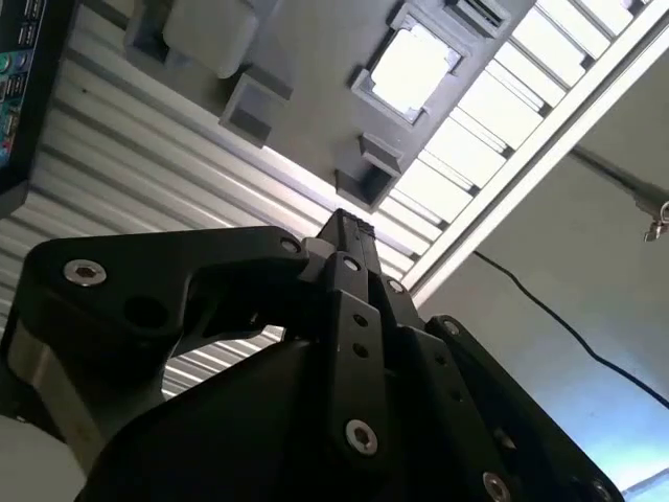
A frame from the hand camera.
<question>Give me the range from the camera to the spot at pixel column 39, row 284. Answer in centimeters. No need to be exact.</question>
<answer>Around 6 centimeters</answer>
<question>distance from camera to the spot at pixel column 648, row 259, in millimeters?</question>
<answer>Around 1396 millimeters</answer>
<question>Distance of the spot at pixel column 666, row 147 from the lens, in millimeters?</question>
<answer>Around 1203 millimeters</answer>
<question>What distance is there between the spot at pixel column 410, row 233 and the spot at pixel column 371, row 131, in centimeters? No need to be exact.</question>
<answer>Around 10 centimeters</answer>
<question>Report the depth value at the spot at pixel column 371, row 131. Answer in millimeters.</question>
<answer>Around 314 millimeters</answer>
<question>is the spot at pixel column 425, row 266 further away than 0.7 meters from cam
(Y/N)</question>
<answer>N</answer>
